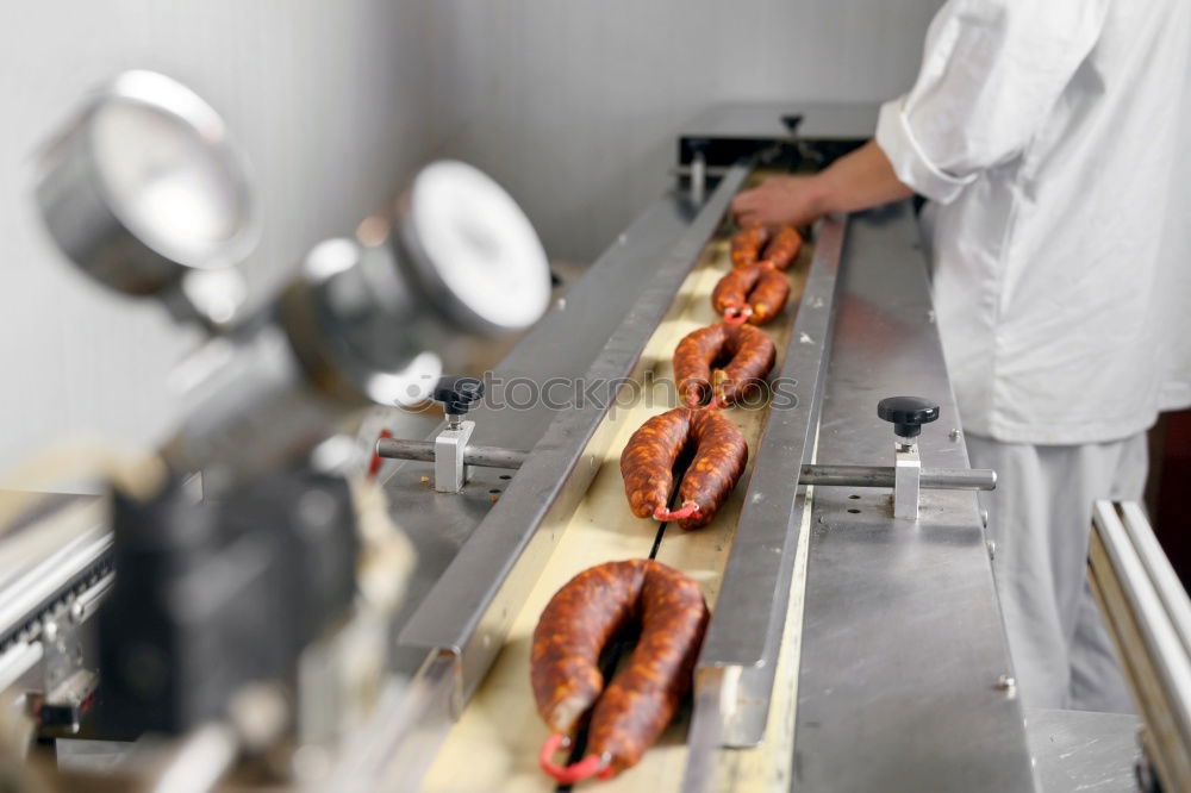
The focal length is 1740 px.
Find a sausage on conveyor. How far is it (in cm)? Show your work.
Location: (635, 681)
Edges: (566, 781), (656, 562)
Apparent size = √((656 − 566)² + (781 − 562)²) = 237 px
Physical size ≈ 18.3 cm
Distance = focal length × physical size / apparent size = 1740 × 18.3 / 237 = 134.4 cm
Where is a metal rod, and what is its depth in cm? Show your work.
Location: (886, 478)
Edges: (800, 475), (996, 480)
Apparent size = √((996 − 800)² + (480 − 475)²) = 196 px
Physical size ≈ 18.6 cm
Distance = focal length × physical size / apparent size = 1740 × 18.6 / 196 = 165.1 cm
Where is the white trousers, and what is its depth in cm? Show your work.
Location: (1055, 563)
Edges: (1048, 447), (1065, 706)
Apparent size = √((1065 − 1048)² + (706 − 447)²) = 260 px
Physical size ≈ 38.4 cm
Distance = focal length × physical size / apparent size = 1740 × 38.4 / 260 = 257.0 cm
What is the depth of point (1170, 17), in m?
2.339
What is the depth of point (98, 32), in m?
2.394
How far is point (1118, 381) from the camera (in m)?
2.531
